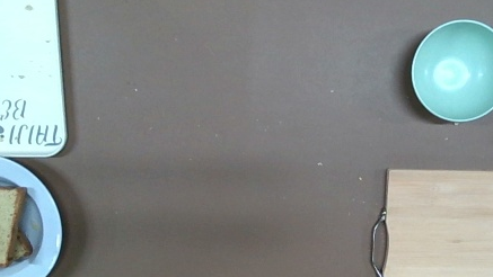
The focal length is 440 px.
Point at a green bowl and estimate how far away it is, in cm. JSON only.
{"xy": [463, 61], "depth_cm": 61.3}
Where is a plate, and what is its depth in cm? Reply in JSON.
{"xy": [41, 224], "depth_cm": 65.2}
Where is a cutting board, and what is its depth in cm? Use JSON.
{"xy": [465, 253], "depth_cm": 65.3}
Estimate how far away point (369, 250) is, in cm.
66.8
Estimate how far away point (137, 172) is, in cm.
65.8
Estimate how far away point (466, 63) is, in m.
0.61
